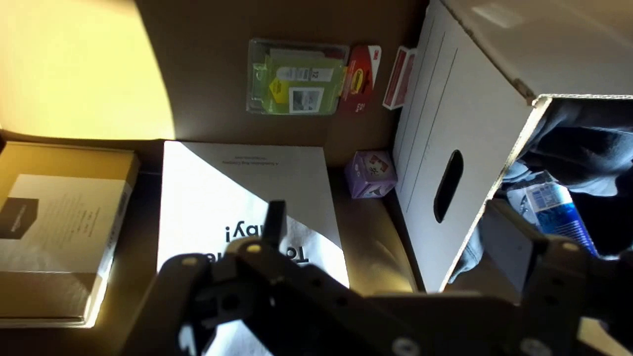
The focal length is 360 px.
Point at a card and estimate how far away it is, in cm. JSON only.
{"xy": [360, 82], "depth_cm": 48.6}
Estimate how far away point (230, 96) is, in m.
0.466
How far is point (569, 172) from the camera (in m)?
0.364
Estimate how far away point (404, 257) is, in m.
0.540
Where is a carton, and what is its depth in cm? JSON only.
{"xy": [59, 237], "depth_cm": 42.1}
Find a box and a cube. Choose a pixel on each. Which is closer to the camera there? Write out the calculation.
Box: pixel (430, 123), depth ≈ 42.1 cm
Cube: pixel (371, 174), depth ≈ 55.6 cm
Compare the depths: 42.1 < 55.6
Answer: box
